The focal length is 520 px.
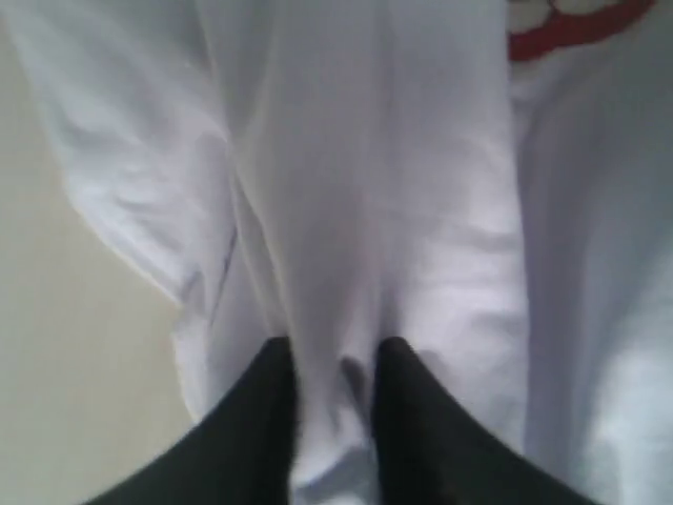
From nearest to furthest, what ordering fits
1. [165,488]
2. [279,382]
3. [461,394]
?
[165,488], [279,382], [461,394]

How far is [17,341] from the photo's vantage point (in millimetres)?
150

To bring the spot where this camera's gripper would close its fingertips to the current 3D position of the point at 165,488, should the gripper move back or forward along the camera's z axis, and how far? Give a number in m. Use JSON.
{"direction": "back", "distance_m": 0.057}

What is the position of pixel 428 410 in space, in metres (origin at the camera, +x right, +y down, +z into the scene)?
(0.015, 0.029, 0.085)

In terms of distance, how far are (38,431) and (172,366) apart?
4.0 cm

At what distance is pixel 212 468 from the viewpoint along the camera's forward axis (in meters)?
0.068

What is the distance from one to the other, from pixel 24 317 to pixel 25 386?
0.020 meters

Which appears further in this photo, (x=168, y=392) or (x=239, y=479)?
(x=168, y=392)

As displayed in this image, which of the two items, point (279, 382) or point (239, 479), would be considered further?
point (279, 382)

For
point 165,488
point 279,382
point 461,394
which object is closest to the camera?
point 165,488

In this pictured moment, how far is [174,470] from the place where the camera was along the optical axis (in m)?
0.067

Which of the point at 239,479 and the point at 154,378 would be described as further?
the point at 154,378

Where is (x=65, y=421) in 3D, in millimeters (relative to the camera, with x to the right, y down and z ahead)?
(-79, 56, 154)

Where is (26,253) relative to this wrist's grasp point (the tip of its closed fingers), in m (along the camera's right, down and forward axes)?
(-0.089, -0.026, 0.032)

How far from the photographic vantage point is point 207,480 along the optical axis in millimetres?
65

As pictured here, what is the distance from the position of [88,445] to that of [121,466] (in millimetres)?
12

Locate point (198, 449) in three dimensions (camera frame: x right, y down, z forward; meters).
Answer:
(-0.019, 0.030, 0.073)

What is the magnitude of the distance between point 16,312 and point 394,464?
11.7cm

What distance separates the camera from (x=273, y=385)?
93 millimetres

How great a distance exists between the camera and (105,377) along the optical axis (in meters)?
0.159

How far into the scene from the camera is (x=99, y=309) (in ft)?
0.518

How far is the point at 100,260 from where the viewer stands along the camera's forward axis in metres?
0.154

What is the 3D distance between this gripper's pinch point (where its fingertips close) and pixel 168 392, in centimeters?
7.2

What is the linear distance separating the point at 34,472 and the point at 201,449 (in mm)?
111

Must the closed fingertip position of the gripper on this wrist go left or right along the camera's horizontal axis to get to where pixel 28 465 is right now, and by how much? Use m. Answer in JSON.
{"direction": "left", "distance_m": 0.088}

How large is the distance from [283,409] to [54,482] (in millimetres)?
100

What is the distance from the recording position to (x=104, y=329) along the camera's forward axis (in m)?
0.159
